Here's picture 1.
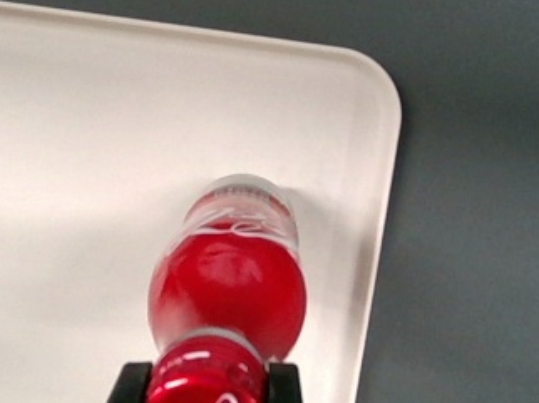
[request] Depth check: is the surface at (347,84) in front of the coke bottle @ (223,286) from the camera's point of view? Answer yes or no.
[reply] no
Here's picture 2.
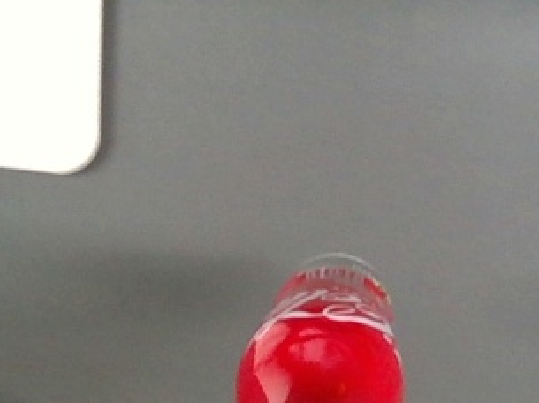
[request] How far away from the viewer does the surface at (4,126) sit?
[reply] Maybe 0.579 meters.
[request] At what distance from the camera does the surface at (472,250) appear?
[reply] 0.559 meters.
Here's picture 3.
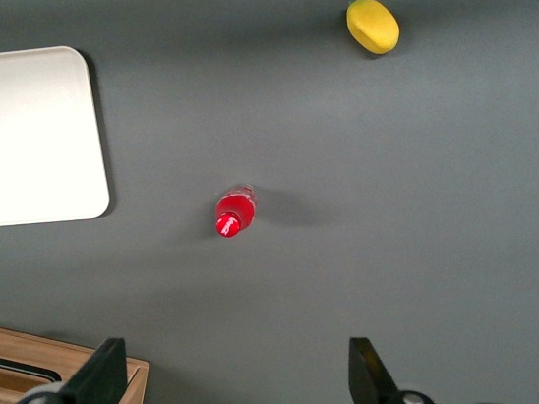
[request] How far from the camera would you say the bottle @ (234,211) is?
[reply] Looks like 0.460 meters.
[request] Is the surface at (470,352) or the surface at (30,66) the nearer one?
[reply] That's the surface at (30,66).
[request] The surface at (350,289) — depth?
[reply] That's 0.642 meters.
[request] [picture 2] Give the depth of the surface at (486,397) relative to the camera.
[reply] The camera is 0.580 meters from the surface at (486,397).
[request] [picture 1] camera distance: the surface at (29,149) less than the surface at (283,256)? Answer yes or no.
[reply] no
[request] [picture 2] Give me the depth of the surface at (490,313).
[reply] Looks like 0.567 meters.
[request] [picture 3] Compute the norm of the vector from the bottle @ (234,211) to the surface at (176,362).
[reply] roughly 0.364 meters
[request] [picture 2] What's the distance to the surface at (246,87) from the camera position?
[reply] Around 0.555 meters.
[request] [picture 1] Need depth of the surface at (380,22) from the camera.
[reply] 0.337 meters from the camera.
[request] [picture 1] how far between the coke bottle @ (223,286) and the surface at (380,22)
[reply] Close to 0.206 meters.
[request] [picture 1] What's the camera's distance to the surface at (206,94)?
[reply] Roughly 0.341 meters.
